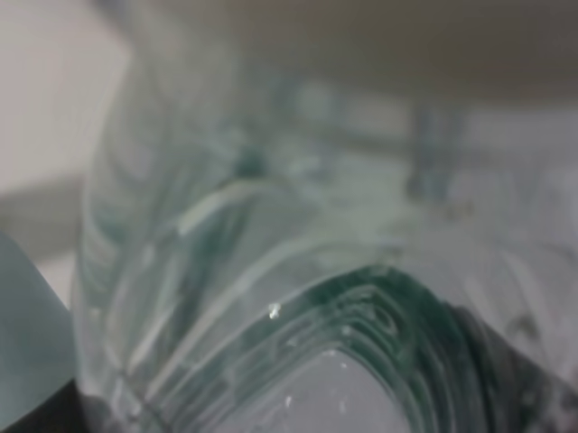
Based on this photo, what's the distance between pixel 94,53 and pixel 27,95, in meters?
about 0.031 m
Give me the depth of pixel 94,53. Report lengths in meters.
about 0.229 m
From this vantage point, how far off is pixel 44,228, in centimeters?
about 27.6 cm
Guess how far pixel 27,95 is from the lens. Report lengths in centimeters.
about 21.9 cm
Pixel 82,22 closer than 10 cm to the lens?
nope
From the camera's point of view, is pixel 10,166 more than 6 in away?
yep
